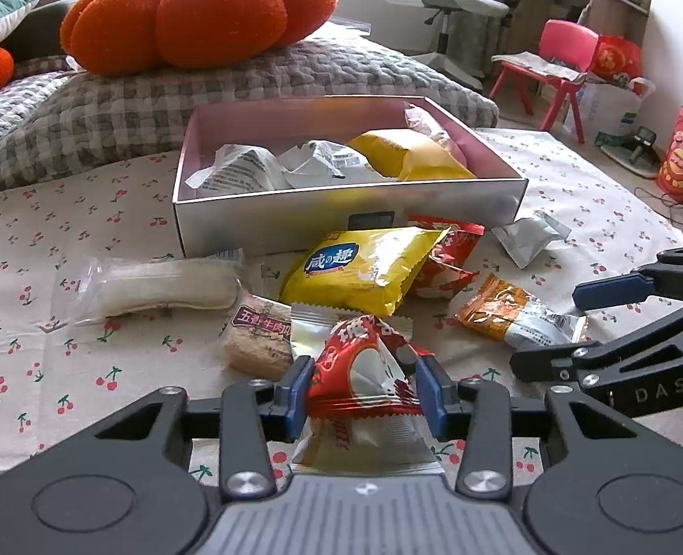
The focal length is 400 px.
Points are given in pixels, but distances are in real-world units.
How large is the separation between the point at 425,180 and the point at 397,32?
7.485 ft

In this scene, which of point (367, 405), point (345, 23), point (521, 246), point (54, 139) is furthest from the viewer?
point (345, 23)

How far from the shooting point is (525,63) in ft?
4.320

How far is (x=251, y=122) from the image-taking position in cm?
38.5

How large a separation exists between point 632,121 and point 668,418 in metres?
1.735

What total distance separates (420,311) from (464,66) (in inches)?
84.04

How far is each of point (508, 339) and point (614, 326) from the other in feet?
0.316

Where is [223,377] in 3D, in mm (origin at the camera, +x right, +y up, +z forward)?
(-61, -51, 196)

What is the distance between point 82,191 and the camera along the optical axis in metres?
0.326

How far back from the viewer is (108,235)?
0.277 meters

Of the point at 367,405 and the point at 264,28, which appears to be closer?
the point at 367,405

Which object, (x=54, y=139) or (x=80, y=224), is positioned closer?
(x=80, y=224)

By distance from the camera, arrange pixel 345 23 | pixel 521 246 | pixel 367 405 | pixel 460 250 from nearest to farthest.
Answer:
pixel 367 405
pixel 460 250
pixel 521 246
pixel 345 23

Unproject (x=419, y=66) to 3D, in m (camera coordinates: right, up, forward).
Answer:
(0.099, 0.277, 0.471)

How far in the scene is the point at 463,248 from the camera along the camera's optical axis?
0.243 metres

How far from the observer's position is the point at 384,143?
1.022 ft

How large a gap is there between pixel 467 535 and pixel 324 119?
41.2 cm

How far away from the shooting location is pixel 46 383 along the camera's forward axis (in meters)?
0.179

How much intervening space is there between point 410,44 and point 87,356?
2.467m

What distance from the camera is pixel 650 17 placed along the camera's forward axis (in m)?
1.140

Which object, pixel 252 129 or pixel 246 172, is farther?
pixel 252 129

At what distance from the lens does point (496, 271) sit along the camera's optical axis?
26.3cm

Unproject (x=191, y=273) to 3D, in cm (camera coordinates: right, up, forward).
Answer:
(-8.9, 0.2, 22.6)
